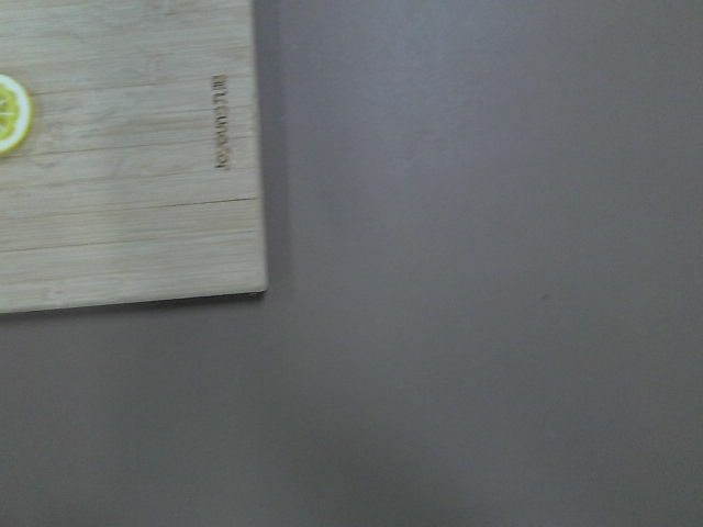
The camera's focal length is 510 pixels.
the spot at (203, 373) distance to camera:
14.3 inches.
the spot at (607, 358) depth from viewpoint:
14.1 inches.
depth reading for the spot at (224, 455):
14.0 inches.
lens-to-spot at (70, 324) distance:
14.4 inches.
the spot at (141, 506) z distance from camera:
13.9 inches.
